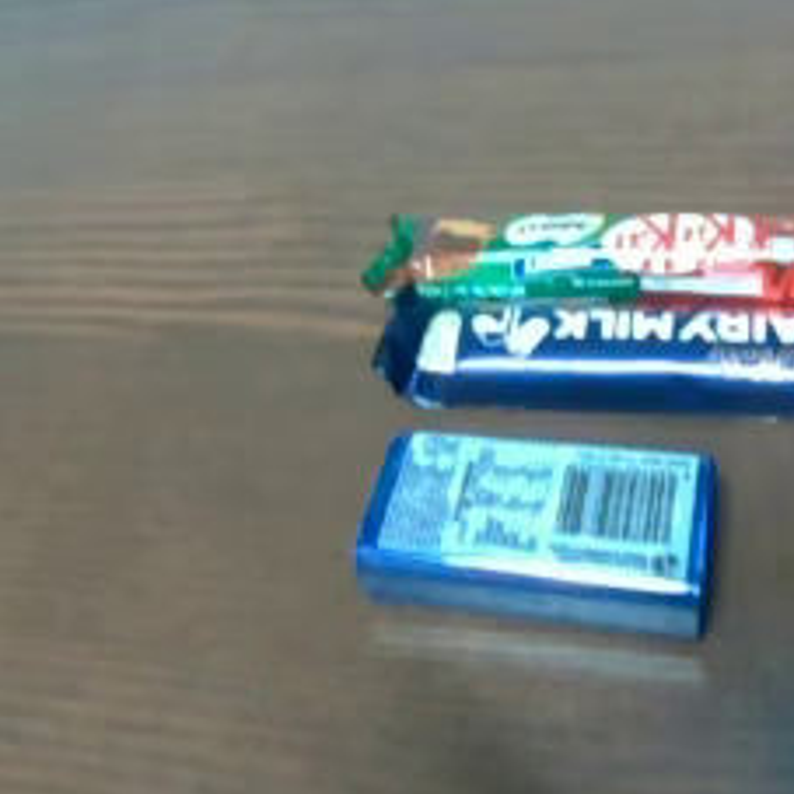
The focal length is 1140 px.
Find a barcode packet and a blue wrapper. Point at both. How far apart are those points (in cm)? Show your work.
Barcode packet: at (554, 529), depth ≈ 24.9 cm
Blue wrapper: at (547, 355), depth ≈ 29.6 cm
Difference in the image plane ≈ 3.9 cm
Depth difference = 29.6 - 24.9 = 4.7 cm
Distance = √(difference in the image plane² + depth difference²) = √(3.9² + 4.7²) = 6.1 cm
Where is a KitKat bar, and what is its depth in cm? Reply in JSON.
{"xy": [638, 260], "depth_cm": 31.1}
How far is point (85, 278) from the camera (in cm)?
37.4
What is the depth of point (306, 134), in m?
0.415
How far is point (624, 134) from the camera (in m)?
0.385
